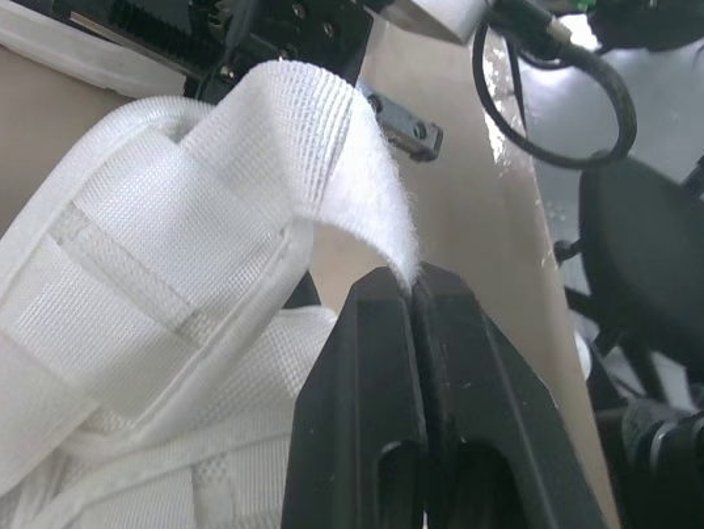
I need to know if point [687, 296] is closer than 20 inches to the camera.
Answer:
No.
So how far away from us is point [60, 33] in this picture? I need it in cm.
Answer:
20.4 centimeters.
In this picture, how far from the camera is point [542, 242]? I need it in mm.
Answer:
284 millimeters.
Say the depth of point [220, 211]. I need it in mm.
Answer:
97 millimeters.
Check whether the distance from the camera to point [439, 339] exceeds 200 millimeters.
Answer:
No.
